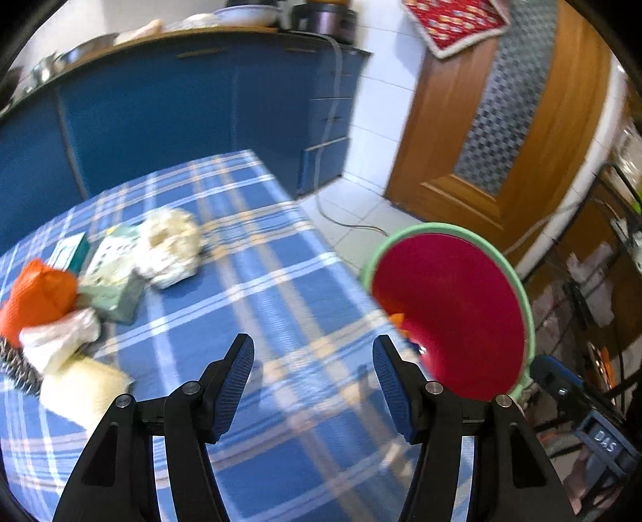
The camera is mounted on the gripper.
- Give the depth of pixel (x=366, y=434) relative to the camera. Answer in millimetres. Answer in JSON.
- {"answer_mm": 126}
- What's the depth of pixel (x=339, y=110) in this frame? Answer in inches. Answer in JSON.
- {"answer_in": 38.9}
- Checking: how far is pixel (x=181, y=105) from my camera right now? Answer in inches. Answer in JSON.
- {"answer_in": 17.3}
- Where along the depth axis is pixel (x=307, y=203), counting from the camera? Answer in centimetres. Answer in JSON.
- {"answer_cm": 120.0}
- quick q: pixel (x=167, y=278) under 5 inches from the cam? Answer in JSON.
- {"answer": false}
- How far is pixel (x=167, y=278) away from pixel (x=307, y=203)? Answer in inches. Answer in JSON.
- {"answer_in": 43.5}
